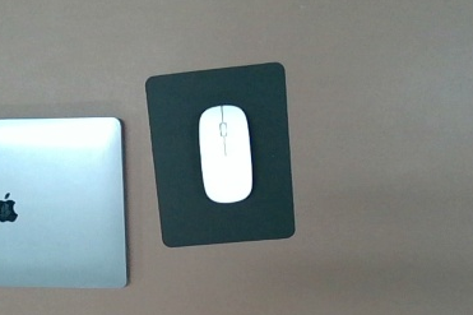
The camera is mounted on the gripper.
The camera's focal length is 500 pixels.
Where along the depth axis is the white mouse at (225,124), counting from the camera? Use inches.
~22.4 in.

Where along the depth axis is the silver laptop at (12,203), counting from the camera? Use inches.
~24.4 in.

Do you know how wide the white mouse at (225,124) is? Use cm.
~5.8 cm.

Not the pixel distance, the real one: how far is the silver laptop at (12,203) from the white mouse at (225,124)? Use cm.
~28.3 cm.

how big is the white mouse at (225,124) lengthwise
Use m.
~0.111 m.

